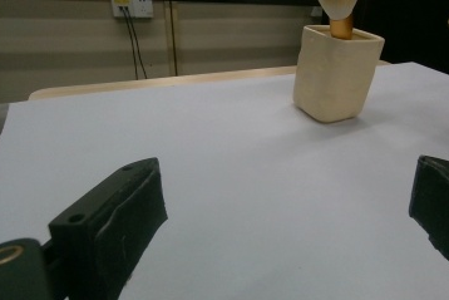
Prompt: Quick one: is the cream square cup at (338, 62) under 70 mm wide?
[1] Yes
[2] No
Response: [2]

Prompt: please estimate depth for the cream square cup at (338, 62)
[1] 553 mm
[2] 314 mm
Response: [2]

